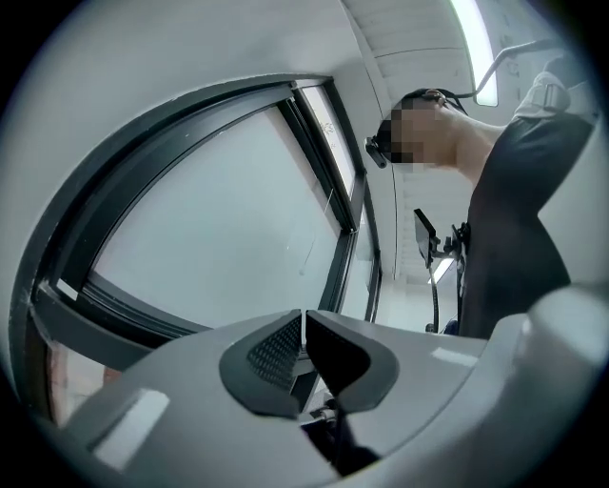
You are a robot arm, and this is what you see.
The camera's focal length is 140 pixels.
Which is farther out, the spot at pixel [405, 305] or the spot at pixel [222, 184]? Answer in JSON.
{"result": "spot at pixel [405, 305]"}
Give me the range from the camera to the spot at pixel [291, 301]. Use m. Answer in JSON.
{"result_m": 0.58}
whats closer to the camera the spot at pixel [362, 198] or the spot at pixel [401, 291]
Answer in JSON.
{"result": "spot at pixel [362, 198]"}
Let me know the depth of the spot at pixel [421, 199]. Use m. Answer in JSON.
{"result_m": 1.64}
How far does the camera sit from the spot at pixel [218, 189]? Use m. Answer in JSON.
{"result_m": 0.31}
